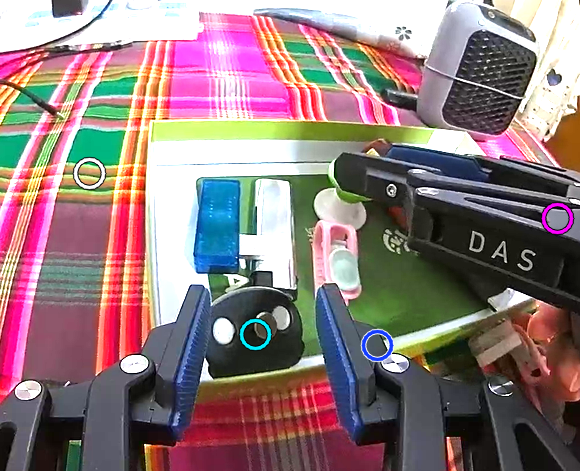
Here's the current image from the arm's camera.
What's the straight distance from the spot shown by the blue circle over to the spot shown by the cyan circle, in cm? About 6.3 cm.
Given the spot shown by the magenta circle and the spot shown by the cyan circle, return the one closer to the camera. The spot shown by the magenta circle.
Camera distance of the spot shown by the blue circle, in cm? About 9.1 cm.
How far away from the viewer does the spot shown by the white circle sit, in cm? About 19.6 cm.
